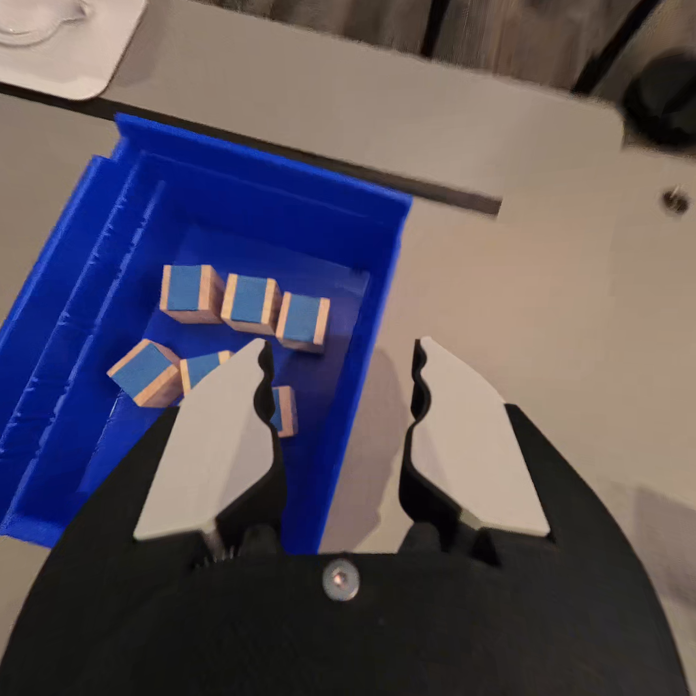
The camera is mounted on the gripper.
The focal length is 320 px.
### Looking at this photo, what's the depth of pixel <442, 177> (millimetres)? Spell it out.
Three hundred forty-six millimetres.

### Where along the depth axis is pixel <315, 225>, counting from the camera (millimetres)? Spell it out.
Two hundred seventy millimetres.

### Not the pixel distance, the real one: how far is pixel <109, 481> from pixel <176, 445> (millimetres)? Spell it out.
Fifteen millimetres.

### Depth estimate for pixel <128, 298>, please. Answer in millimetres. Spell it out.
Two hundred sixty-one millimetres.

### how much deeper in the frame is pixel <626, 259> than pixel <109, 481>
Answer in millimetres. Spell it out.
Three hundred two millimetres.

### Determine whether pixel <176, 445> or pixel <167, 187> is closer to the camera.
Pixel <176, 445>.

